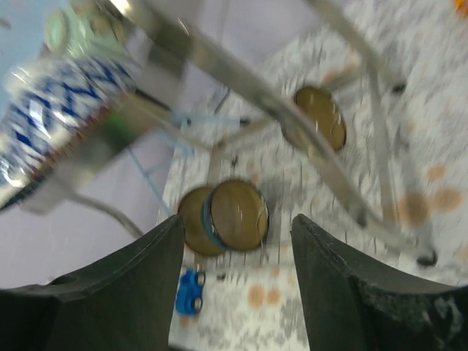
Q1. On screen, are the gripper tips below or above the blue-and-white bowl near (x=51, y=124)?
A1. below

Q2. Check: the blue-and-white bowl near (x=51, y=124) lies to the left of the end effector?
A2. yes

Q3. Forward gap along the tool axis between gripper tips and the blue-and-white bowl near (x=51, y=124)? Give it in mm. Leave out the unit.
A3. 70

